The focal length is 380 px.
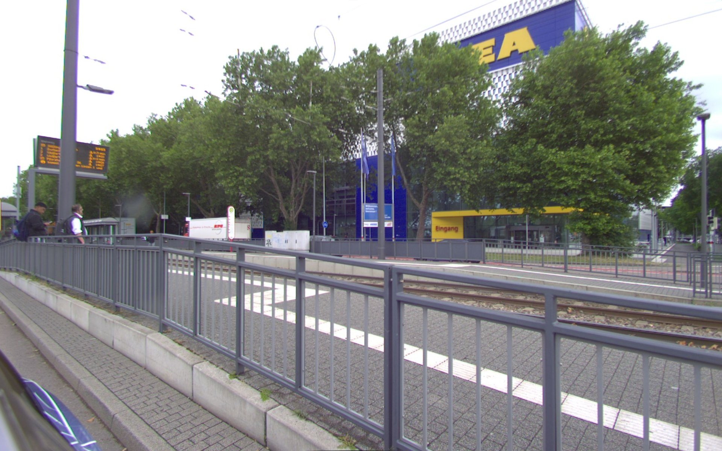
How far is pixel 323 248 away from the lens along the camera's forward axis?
67.5 ft

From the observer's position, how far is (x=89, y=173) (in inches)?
426

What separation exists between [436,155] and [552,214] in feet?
76.5

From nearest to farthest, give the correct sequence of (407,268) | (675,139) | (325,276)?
(407,268)
(325,276)
(675,139)

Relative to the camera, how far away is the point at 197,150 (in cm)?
3893

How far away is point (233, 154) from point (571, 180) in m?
29.2

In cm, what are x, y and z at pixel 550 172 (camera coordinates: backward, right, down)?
(-2688, 1400, -359)

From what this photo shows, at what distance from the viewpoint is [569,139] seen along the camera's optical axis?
2967 centimetres

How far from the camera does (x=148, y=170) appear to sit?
46252 millimetres

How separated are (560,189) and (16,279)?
32.2 m

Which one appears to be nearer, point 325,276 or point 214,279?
point 214,279

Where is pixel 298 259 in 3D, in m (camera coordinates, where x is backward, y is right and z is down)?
(-17.69, -2.67, 1.63)

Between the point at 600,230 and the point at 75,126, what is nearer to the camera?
the point at 75,126

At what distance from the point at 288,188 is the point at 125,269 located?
142 ft

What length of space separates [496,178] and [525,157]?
4.65 metres

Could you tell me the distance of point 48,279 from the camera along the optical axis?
23.4ft

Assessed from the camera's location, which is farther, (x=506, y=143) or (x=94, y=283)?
(x=506, y=143)

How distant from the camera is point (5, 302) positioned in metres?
7.44

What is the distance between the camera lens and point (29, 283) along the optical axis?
312 inches

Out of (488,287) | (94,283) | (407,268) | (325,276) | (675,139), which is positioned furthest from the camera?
(675,139)

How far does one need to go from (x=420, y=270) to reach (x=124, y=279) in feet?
31.6

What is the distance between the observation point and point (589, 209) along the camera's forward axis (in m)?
28.0

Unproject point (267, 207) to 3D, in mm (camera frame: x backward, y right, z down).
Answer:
(-51018, -11971, -2204)
